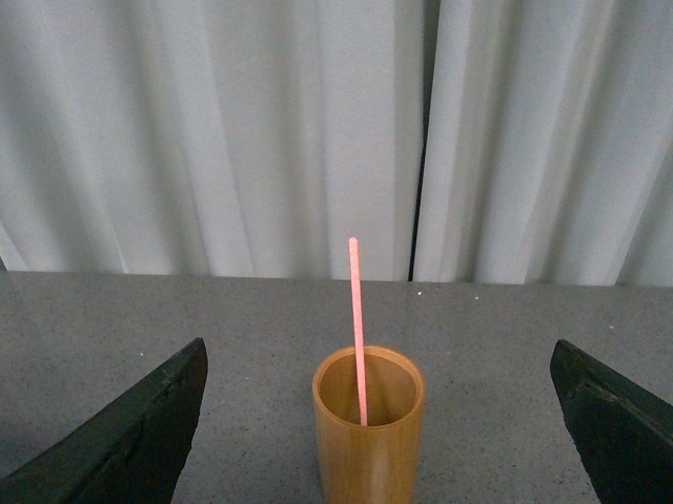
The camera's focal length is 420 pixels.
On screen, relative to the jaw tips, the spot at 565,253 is higher.
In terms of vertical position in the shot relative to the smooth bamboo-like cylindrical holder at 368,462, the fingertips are further up.
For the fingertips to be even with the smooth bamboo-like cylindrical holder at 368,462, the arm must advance 10 centimetres.
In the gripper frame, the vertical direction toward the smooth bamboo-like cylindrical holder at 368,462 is down.
